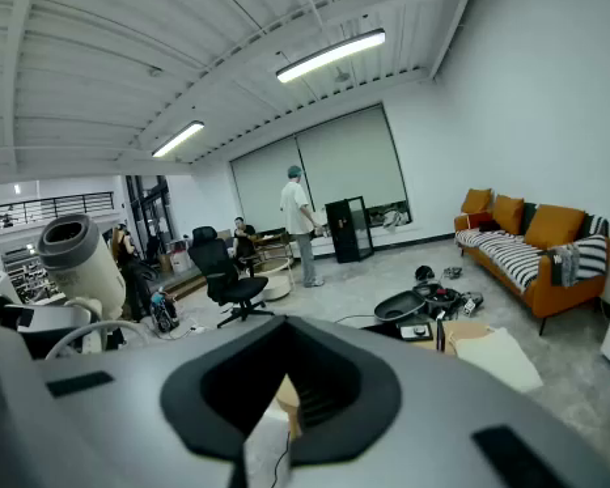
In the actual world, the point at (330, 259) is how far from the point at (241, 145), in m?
3.07m.
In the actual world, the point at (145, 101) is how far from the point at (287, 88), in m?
1.99m.
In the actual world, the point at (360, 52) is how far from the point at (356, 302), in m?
3.13m.
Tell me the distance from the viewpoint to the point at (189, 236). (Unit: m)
5.01m.
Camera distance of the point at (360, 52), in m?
1.88m.
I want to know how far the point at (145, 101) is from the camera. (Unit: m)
1.61m.
